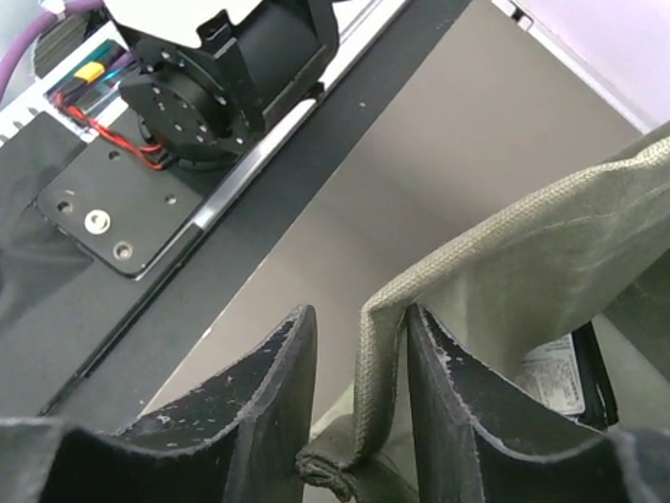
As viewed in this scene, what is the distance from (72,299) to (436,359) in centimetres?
27.1

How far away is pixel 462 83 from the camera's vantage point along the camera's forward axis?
420mm

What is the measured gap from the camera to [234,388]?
0.094m

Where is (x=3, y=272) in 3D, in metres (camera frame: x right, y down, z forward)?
(-0.177, 0.011, 0.315)

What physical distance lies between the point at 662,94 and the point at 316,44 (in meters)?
0.389

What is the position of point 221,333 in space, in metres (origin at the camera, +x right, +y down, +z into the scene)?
(-0.066, 0.048, 0.341)

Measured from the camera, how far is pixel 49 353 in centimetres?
31.4

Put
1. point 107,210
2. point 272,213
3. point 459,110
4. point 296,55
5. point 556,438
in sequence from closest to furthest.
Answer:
point 556,438
point 296,55
point 107,210
point 272,213
point 459,110

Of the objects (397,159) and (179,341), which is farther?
(397,159)

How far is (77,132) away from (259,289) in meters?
0.141

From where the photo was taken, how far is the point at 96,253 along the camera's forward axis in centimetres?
32.5

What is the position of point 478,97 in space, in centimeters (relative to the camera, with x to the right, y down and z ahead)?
(10.9, -11.6, 42.0)

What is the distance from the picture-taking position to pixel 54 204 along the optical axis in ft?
1.058

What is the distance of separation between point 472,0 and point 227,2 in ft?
0.971

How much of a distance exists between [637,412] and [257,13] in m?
0.361

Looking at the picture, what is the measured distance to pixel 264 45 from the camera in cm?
22.5

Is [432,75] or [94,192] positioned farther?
[432,75]

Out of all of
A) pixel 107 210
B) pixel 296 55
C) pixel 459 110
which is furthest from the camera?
pixel 459 110

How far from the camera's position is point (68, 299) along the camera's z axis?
32.1 cm

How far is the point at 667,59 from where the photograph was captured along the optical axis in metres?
0.462

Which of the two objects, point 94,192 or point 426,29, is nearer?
point 94,192

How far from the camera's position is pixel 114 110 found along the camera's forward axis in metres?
0.345

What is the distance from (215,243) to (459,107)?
0.203 meters
